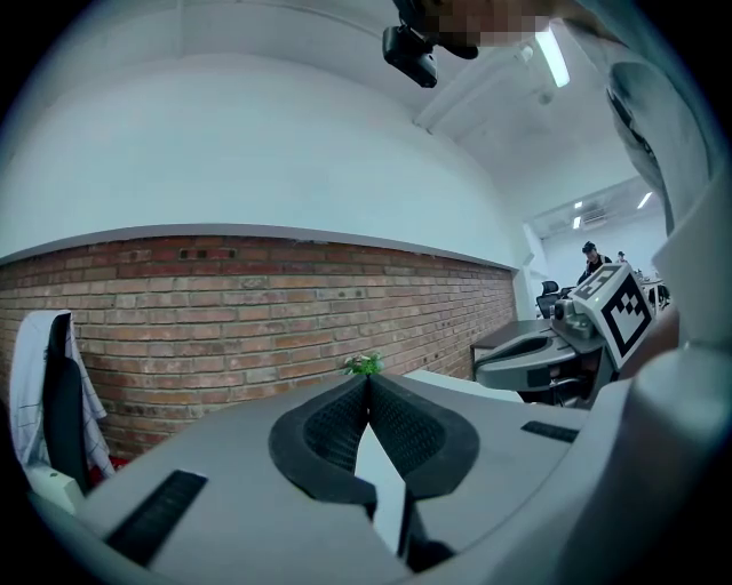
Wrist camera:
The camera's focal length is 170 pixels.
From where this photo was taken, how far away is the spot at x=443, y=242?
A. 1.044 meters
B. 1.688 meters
A
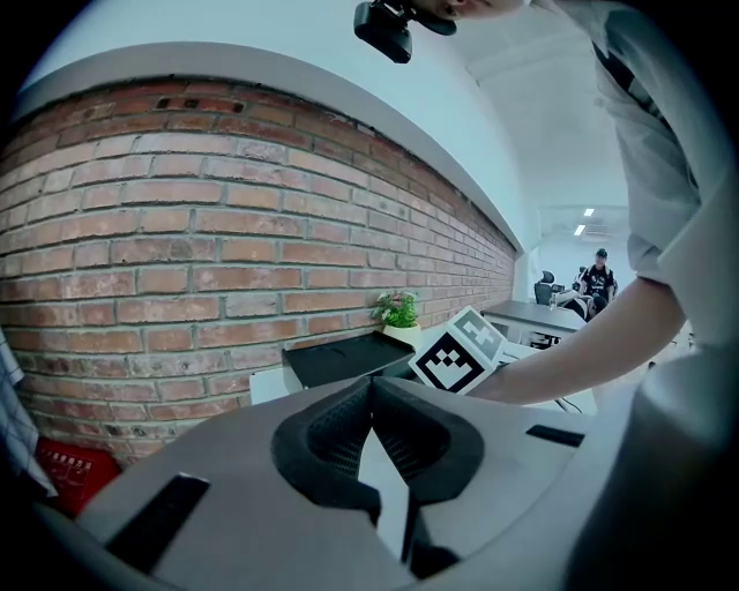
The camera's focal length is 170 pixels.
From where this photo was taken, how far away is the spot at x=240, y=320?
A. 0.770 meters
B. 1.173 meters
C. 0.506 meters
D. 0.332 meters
D
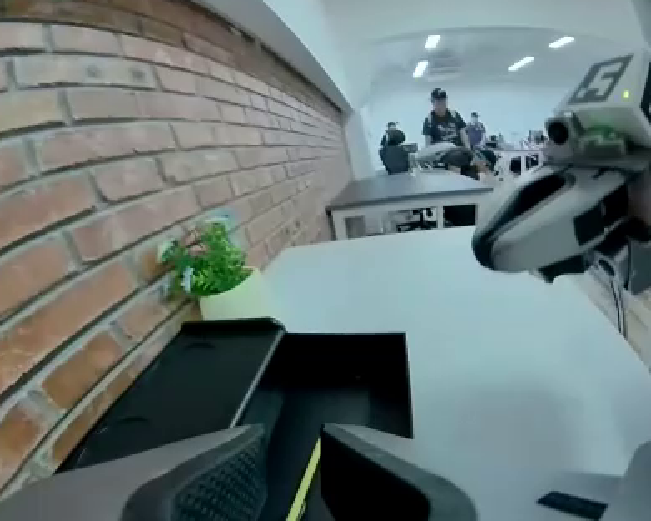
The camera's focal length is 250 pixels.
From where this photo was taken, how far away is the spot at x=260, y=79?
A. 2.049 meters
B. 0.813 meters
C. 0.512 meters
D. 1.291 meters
B
